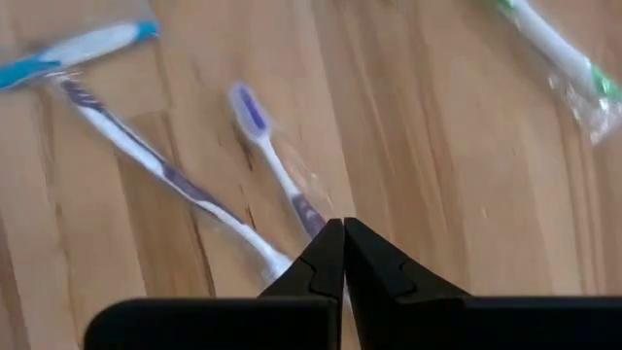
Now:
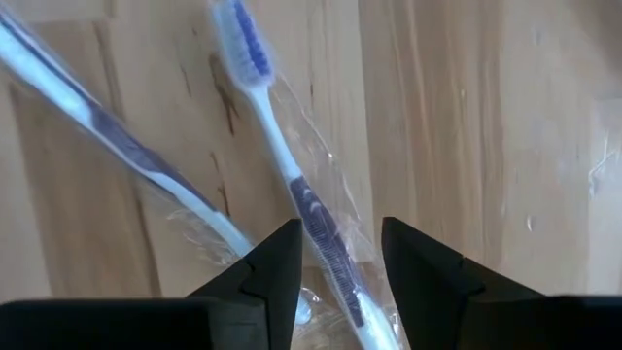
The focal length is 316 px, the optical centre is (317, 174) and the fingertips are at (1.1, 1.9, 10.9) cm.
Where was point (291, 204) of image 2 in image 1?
[294, 213]
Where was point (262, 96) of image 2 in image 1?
[266, 143]
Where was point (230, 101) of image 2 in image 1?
[248, 149]
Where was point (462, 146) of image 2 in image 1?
[417, 158]
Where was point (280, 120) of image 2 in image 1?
[281, 157]
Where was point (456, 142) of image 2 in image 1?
[411, 156]
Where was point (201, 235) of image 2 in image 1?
[235, 241]
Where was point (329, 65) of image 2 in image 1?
[310, 117]
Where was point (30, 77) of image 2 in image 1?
[129, 151]
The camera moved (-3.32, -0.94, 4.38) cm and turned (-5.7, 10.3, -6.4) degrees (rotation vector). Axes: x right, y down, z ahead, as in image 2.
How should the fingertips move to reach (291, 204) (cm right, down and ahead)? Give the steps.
In image 1: (294, 213)
Lens distortion: small
Corrected for the turn = (294, 213) rotated by (5.7, -10.3, 6.4) degrees = (233, 176)
Disparity in x = 233 - 291 = -58 px
Pixels from centre = 233 - 317 = -84 px
Depth = (focal length × move right - pixels from centre × move ahead) / disparity = (316 × (-3.32) - (-84) × 4.38) / (-58) = (-1049.12 - (-367.92)) / (-58) = -681.2 / (-58) = 11.7 cm
Right of the camera = (x - centre x) × depth / focal length = (291 - 317) × 11.7 / 316 = -1.0 cm
Down from the camera = (y - centre y) × depth / focal length = (204 - 174) × 11.7 / 316 = 1.1 cm
From the fingertips = (right, down, depth) - fingertips = (-1.0, 1.1, 11.7) - (1.1, 1.9, 10.9) = (-2.1, -0.8, 0.8) cm
Between the fingers? maybe
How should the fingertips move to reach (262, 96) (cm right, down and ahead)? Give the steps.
In image 1: (266, 143)
Lens distortion: small
Corrected for the turn = (266, 143) rotated by (5.7, -10.3, 6.4) degrees = (210, 99)
Disparity in x = 210 - 262 = -52 px
Pixels from centre = 210 - 317 = -107 px
Depth = (focal length × move right - pixels from centre × move ahead) / disparity = (316 × (-3.32) - (-107) × 4.38) / (-52) = (-1049.12 - (-468.66)) / (-52) = -580.46 / (-52) = 11.2 cm
Right of the camera = (x - centre x) × depth / focal length = (262 - 317) × 11.2 / 316 = -1.9 cm
Down from the camera = (y - centre y) × depth / focal length = (96 - 174) × 11.2 / 316 = -2.8 cm
From the fingertips = (right, down, depth) - fingertips = (-1.9, -2.8, 11.2) - (1.1, 1.9, 10.9) = (-3.0, -4.7, 0.3) cm
Between the fingers? no
